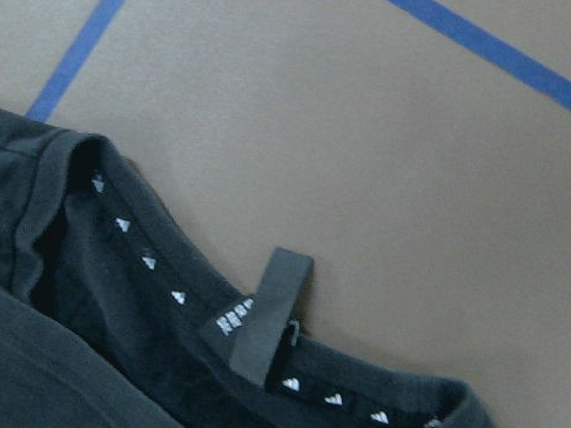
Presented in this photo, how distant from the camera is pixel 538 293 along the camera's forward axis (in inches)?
8.57

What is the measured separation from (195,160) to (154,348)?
8.2 centimetres

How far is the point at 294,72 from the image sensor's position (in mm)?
233

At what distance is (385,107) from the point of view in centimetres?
22.8

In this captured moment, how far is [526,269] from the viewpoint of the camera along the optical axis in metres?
0.219

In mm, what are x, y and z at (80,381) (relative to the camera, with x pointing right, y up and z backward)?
(-87, -71, -224)

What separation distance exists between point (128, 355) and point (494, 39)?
199mm

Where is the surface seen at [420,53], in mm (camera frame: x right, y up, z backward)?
(55, 66, -228)

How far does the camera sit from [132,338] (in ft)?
0.736

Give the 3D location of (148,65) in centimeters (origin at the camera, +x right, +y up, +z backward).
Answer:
(-6.1, 6.6, -23.9)

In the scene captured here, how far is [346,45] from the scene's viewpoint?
0.231 m

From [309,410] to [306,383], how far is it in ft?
0.038

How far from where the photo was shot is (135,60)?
240 millimetres

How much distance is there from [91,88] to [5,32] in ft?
0.169

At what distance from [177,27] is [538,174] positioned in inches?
6.42

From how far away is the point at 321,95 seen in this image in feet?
0.758

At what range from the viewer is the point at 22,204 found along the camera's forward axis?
0.231 metres

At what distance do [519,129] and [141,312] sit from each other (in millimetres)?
171

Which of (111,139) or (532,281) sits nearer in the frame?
(532,281)
